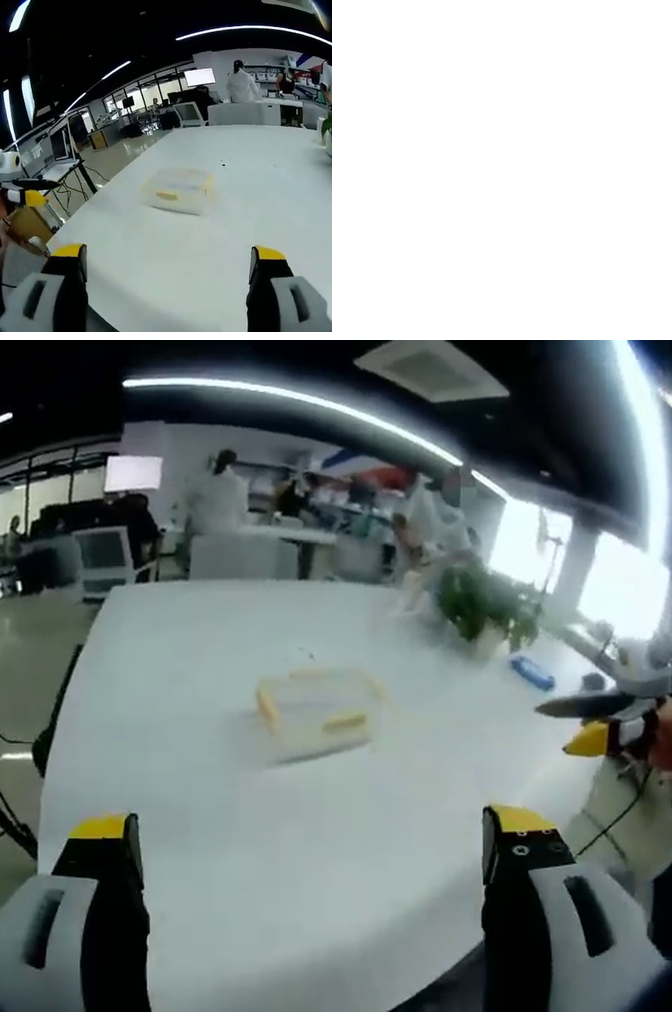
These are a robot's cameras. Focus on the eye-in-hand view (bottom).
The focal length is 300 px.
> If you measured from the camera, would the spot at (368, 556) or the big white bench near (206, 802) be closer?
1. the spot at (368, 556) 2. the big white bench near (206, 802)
2
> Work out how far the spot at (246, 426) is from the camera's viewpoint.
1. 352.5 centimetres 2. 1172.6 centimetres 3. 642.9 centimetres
1
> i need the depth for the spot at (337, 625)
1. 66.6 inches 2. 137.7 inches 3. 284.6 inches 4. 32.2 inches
4
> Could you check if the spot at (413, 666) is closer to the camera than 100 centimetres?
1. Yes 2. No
1
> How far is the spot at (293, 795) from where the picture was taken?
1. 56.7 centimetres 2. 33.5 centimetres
2
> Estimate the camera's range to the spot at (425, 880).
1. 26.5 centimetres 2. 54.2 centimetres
1
